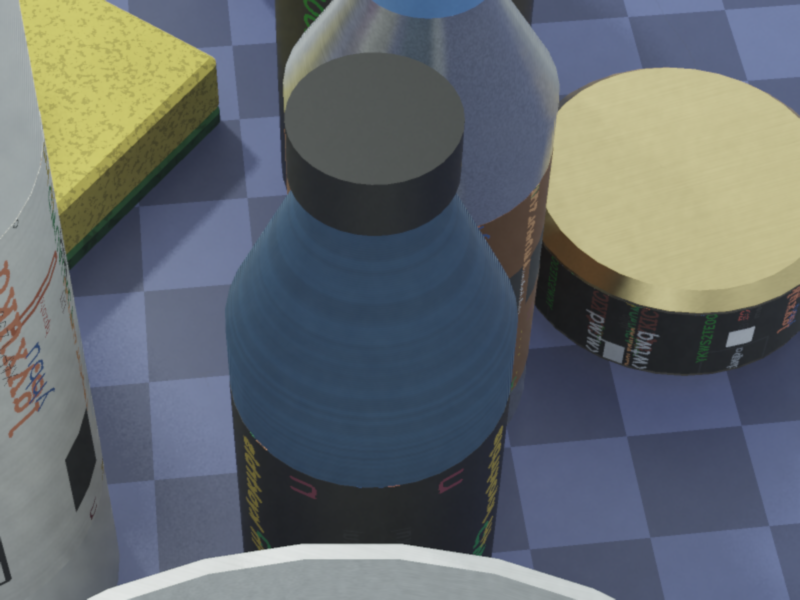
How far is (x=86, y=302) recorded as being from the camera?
52.1 centimetres

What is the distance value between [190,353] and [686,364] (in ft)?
0.42

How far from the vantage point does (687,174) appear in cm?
50.6

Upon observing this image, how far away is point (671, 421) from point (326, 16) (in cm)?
15.3

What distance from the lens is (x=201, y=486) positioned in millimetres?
486

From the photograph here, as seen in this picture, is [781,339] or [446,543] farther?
[781,339]

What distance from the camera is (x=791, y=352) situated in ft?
1.69

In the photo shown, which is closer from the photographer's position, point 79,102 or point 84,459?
point 84,459

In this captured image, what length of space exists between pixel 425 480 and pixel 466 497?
1.8 centimetres

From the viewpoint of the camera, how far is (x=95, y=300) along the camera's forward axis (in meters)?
0.52

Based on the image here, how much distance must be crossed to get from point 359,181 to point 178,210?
233 millimetres

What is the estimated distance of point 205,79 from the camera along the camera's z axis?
1.773ft

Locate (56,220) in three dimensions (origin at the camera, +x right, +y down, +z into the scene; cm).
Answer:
(-6.5, -1.5, 37.0)

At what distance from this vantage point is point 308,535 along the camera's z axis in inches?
15.02

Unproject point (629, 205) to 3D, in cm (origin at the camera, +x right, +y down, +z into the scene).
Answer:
(5.9, -2.4, 49.9)

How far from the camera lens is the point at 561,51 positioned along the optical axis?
0.58 meters

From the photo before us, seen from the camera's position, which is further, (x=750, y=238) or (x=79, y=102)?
(x=79, y=102)

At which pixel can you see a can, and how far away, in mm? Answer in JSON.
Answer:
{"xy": [673, 222], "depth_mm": 496}
